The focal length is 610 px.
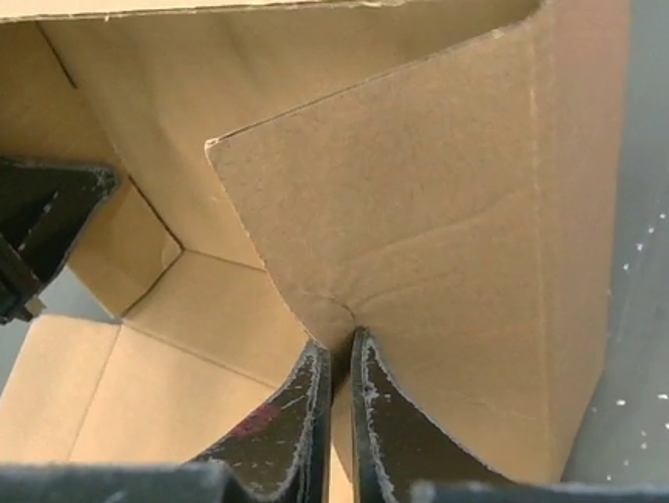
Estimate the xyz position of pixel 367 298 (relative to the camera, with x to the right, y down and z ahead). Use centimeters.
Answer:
(0.8, 1.1, 14.4)

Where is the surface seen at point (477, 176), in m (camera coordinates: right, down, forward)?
(0.029, -0.015, 0.124)

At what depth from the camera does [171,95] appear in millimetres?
263

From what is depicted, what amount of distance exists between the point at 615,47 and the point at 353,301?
0.086 metres

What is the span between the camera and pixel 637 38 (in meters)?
0.298

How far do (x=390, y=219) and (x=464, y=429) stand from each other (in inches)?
3.39

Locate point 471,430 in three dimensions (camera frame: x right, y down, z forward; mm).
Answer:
(42, 56, 185)

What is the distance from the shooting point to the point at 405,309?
0.483 feet

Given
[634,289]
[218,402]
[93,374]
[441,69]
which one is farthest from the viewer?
[93,374]

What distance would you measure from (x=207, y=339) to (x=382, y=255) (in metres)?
0.229

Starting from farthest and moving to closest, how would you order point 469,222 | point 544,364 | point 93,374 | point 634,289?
1. point 93,374
2. point 634,289
3. point 544,364
4. point 469,222

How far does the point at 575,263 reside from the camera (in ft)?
0.513

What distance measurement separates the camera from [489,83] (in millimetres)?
111

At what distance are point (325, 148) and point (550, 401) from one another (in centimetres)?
10.6

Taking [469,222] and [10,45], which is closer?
[469,222]

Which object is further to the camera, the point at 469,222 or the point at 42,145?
the point at 42,145

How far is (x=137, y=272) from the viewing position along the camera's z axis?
14.20 inches

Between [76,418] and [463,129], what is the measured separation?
0.328m

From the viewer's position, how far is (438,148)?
0.121 m

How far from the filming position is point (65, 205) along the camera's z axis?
0.300 meters

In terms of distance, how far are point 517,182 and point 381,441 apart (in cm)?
6.5

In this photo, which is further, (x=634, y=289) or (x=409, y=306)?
(x=634, y=289)

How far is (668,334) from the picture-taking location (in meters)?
0.240
